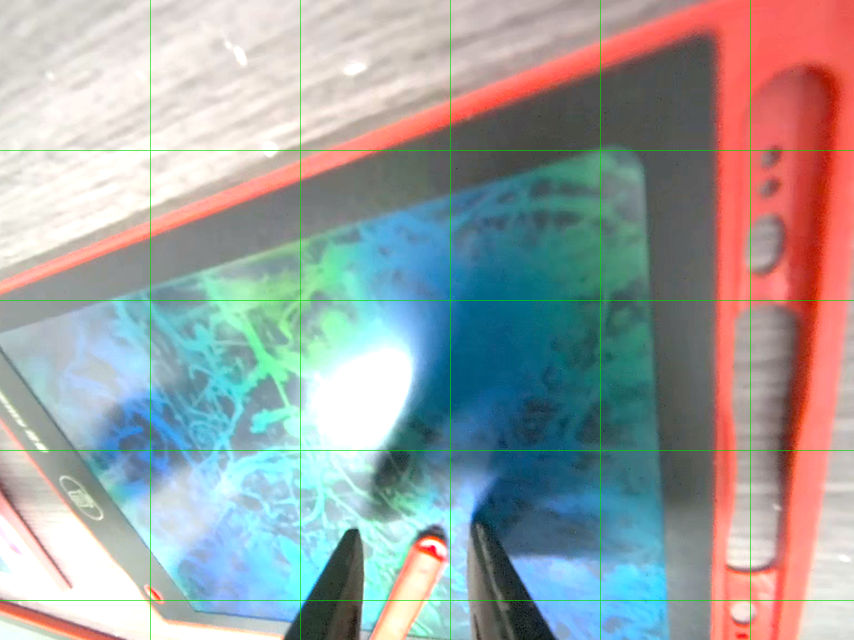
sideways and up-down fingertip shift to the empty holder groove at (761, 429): 5.9 centimetres to the right, 4.3 centimetres up
